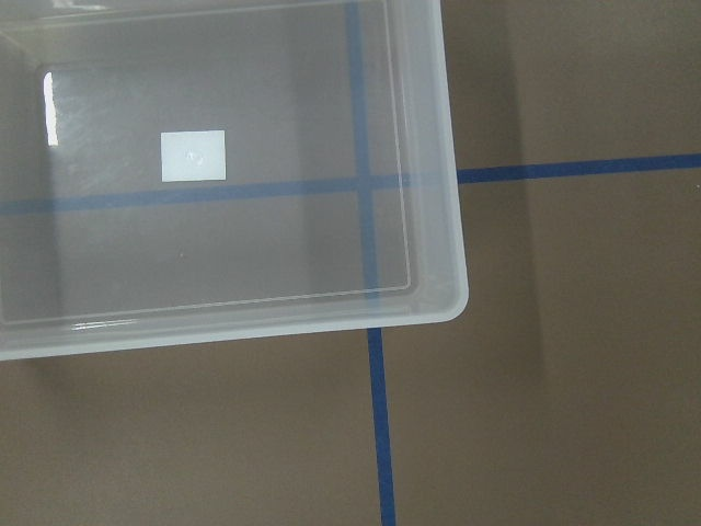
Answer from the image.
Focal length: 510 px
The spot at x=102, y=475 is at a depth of 13.8 inches.
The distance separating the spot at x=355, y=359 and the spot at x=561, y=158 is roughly 8.1 inches.
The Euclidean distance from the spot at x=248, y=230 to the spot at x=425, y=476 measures 8.3 inches.
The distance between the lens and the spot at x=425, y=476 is 13.9 inches.
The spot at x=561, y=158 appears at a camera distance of 14.3 inches.
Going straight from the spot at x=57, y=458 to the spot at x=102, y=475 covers 1.3 inches.
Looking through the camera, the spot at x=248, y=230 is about 14.1 inches away.
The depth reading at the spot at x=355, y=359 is 14.0 inches.
